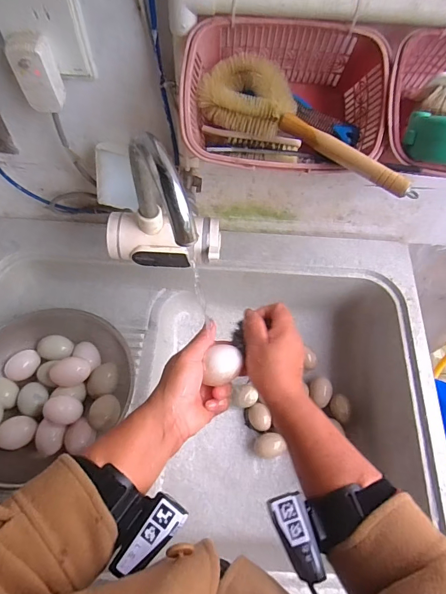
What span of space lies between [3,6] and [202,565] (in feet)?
1.841

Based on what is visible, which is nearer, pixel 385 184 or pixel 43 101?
pixel 385 184

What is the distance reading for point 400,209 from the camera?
0.663 meters

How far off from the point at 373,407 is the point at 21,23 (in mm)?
786

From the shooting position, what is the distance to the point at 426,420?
1.942ft

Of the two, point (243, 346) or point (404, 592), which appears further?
point (243, 346)

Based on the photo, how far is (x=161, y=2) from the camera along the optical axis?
385mm

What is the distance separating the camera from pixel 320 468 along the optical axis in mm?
354

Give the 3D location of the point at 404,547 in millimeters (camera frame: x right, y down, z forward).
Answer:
(141, 195, 293)

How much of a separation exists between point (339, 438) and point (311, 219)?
438 millimetres

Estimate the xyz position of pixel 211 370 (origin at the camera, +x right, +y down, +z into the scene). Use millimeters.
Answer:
(-13, 81, 418)

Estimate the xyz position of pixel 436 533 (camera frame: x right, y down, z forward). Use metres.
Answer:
(0.173, 0.192, 0.305)

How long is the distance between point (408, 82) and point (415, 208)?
0.249 m

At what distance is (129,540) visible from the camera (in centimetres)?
31.7

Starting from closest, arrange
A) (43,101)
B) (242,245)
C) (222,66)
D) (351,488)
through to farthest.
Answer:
(351,488) < (222,66) < (43,101) < (242,245)

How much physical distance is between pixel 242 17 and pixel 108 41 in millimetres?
164

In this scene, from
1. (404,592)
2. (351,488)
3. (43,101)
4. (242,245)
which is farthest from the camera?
(242,245)

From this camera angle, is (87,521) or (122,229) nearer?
(87,521)

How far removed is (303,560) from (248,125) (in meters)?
0.422

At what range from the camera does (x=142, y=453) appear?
1.159 ft

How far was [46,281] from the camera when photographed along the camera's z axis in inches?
28.22

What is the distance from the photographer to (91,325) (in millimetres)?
648

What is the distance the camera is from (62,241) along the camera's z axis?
2.372 ft
